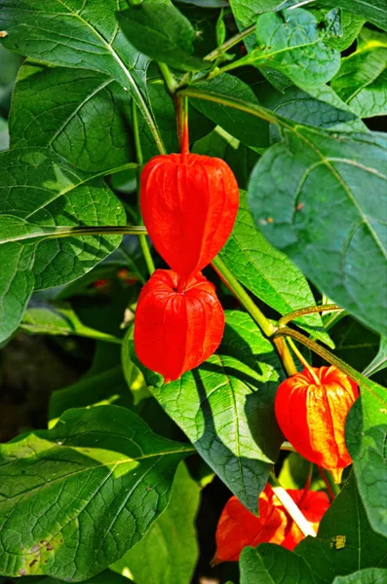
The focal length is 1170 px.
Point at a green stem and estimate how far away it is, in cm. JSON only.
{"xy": [139, 160], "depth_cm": 58.0}
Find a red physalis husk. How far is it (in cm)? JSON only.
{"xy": [188, 208], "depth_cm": 43.4}
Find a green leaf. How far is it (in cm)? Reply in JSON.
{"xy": [230, 407], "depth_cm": 52.2}
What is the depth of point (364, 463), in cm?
45.8
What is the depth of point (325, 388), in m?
0.505
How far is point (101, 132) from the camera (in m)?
0.584
